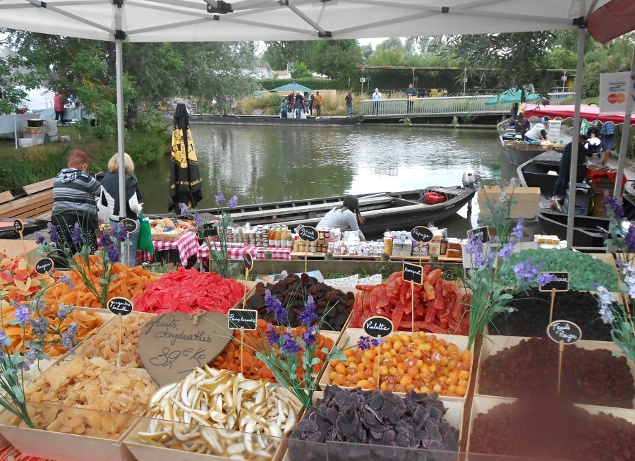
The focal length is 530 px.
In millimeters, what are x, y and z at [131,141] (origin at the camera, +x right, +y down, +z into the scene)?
(-5121, -2449, 14672)

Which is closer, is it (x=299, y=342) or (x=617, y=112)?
(x=299, y=342)

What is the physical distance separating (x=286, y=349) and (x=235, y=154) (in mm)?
16422

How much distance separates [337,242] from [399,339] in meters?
2.73

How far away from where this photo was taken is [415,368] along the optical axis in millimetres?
2383

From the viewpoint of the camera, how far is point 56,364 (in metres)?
2.48

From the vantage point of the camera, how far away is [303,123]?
2592cm

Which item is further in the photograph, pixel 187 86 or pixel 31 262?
pixel 187 86

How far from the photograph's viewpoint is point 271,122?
26.4 metres

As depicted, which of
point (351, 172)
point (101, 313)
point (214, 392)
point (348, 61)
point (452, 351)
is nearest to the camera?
point (214, 392)

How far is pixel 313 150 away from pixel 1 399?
17.2 m

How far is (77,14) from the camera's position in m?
4.14

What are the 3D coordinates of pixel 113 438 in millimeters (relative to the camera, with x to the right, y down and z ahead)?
(-768, 783, 2010)

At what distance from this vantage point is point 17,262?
3775mm

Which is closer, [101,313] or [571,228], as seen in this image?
[101,313]

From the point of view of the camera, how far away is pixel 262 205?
8312 millimetres

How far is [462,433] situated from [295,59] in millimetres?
43873

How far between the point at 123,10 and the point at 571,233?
3.92 m

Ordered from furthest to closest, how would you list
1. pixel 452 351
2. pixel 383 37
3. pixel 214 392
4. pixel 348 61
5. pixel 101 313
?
pixel 348 61 → pixel 383 37 → pixel 101 313 → pixel 452 351 → pixel 214 392

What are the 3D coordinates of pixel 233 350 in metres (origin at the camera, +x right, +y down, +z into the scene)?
(-0.41, 0.59, 2.62)

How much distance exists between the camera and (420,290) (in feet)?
9.67

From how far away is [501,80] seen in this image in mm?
4777

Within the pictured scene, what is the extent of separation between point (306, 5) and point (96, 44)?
10263 millimetres
